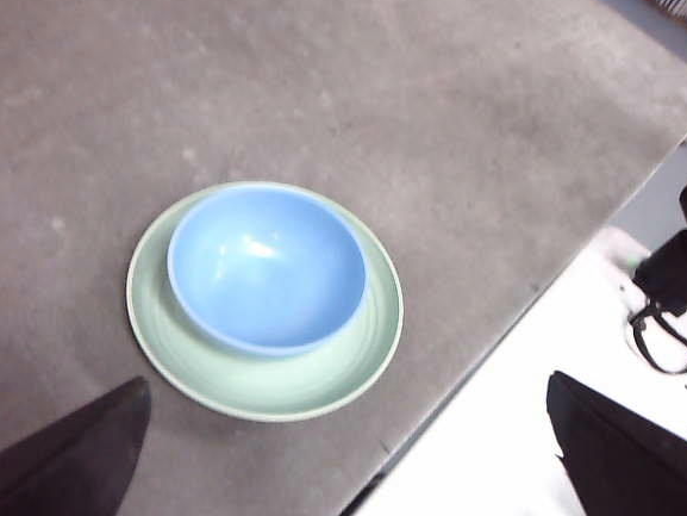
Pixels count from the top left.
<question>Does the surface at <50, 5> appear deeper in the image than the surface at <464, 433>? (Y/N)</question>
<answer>Y</answer>
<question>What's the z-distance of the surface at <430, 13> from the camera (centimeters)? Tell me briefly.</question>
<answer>73.4cm, roughly.</answer>
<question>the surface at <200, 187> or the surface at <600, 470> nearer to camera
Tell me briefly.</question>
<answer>Should be the surface at <600, 470>.</answer>
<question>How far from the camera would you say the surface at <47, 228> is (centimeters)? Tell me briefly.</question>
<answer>Around 40.3cm.</answer>
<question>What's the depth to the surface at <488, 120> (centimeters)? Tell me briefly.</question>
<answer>The camera is 63.2cm from the surface at <488, 120>.</answer>
